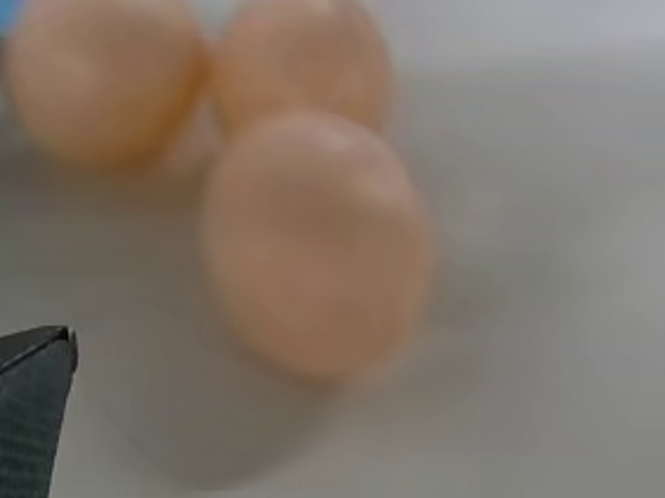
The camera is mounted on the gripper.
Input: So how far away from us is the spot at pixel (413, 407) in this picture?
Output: 15.7 cm or so.
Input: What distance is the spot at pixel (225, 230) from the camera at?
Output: Estimated at 16.3 cm.
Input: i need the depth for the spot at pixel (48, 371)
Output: Somewhere near 9.1 cm.
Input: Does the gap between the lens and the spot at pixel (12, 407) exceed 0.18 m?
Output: no
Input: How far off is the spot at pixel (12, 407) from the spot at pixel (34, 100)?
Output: That's roughly 11.9 cm.
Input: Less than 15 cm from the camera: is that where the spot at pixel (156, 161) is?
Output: no
